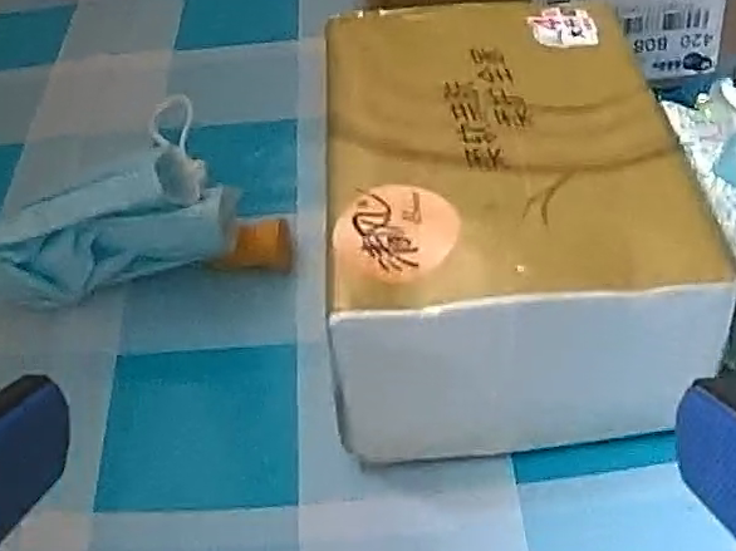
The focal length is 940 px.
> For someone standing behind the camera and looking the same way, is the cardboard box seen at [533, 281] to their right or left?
Right.
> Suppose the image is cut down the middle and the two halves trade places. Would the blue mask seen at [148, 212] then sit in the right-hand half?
Yes.
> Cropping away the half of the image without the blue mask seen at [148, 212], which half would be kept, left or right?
Left.
